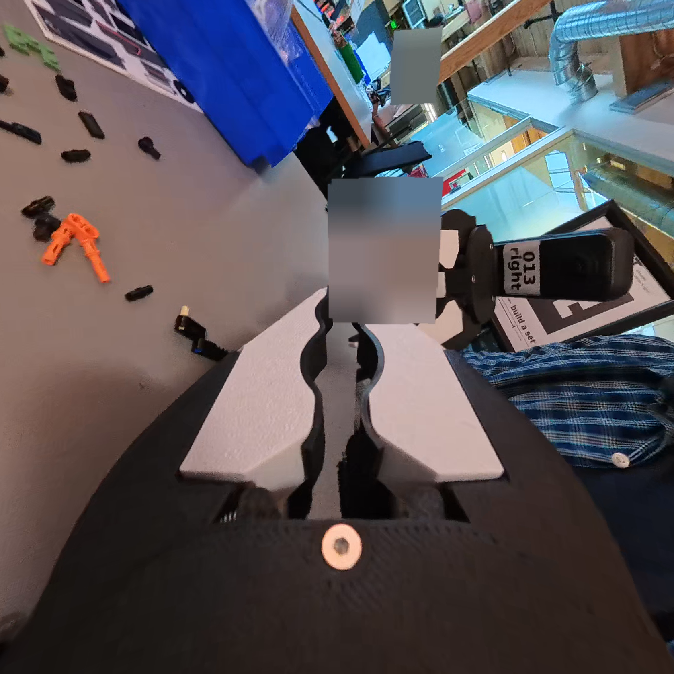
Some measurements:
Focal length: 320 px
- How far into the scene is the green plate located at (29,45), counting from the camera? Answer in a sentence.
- The distance from the camera to the green plate located at (29,45) is 7.6 inches.
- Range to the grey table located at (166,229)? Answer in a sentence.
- The image puts the grey table located at (166,229) at a depth of 9.2 inches.
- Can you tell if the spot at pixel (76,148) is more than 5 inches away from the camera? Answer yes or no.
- yes
